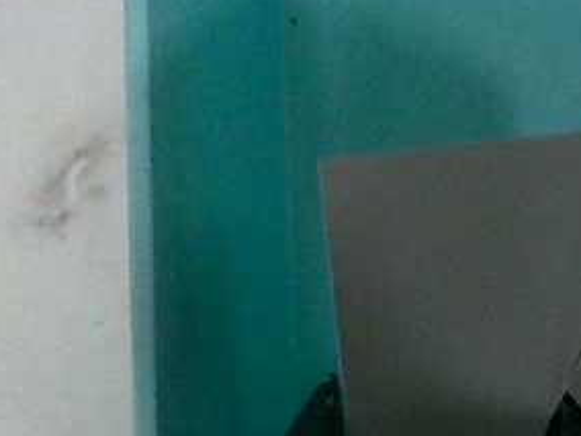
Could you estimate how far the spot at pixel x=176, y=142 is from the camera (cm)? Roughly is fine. Roughly 14 cm from the viewpoint.
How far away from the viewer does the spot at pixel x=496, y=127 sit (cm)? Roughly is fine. It's roughly 22 cm from the lens.
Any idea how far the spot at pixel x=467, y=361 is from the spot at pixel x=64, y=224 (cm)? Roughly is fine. Around 17 cm, point to point.
